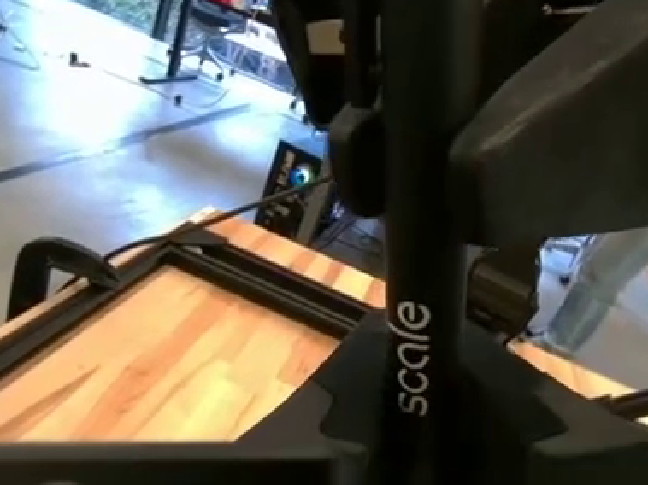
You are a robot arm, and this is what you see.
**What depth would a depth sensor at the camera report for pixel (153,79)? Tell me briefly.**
Roughly 4.00 m.

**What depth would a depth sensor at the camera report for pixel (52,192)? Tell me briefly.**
Roughly 2.35 m.

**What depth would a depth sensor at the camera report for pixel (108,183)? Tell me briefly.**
Roughly 2.55 m.

